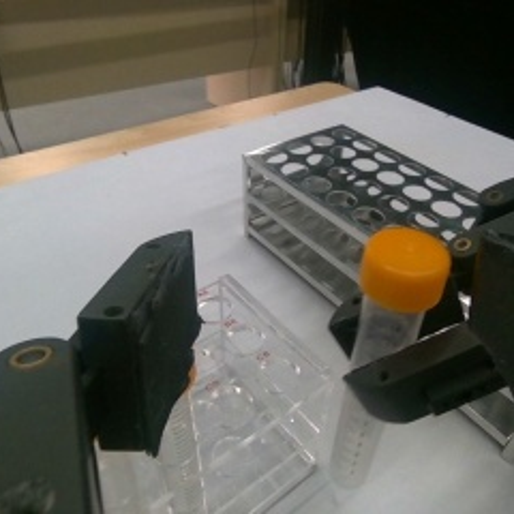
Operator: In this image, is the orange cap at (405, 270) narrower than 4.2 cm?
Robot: yes
